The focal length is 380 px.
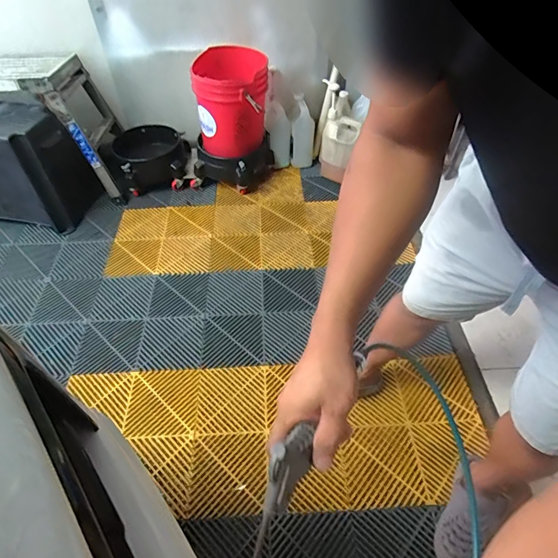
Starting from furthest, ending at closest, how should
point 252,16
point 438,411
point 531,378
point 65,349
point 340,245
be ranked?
point 252,16 > point 65,349 > point 438,411 > point 531,378 > point 340,245

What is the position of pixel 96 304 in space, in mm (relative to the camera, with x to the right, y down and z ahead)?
(-638, 88, 1336)

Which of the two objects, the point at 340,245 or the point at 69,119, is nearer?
the point at 340,245

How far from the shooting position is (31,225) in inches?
61.45

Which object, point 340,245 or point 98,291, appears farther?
point 98,291

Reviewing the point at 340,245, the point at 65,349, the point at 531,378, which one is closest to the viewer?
the point at 340,245

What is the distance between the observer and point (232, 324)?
127.8cm

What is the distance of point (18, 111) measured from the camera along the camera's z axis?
53.92 inches

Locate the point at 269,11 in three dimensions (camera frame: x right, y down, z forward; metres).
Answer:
(-0.041, -1.109, 1.583)

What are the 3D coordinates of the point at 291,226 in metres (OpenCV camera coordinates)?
(0.052, -0.219, 1.582)

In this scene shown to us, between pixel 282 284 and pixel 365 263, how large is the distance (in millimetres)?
1016

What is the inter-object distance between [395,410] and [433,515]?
0.857 feet

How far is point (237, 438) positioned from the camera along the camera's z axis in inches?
40.84

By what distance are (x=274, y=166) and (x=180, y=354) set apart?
1011 mm

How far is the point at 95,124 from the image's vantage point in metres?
1.600

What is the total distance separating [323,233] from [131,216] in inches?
31.99

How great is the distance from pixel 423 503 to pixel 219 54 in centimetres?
162.9

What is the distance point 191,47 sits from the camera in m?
1.624

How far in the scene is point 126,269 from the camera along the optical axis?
4.753ft

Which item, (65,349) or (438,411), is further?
(65,349)

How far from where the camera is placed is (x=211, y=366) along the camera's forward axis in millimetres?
1177

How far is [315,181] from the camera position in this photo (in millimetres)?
1767

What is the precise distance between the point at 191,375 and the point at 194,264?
18.04 inches
